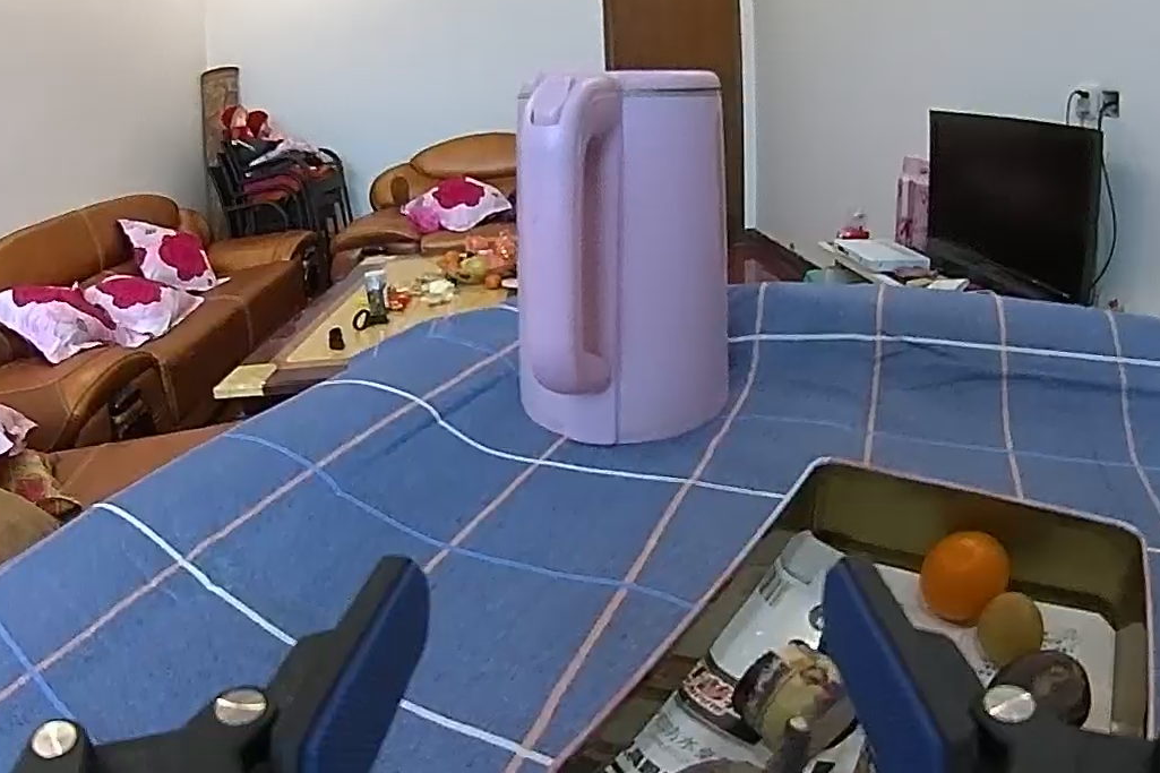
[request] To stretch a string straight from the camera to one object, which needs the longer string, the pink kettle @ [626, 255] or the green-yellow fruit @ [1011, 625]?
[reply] The pink kettle.
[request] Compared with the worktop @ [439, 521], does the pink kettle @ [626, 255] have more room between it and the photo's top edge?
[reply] No.
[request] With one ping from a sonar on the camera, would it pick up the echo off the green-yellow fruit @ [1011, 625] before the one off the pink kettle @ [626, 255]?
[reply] Yes.
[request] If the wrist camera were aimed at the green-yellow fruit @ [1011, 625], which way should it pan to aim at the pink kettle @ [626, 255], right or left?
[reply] Left.
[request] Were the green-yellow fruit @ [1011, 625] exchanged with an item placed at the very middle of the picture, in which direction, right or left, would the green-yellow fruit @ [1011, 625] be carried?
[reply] Left.
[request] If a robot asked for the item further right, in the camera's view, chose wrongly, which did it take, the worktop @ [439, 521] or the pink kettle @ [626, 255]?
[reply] The worktop.
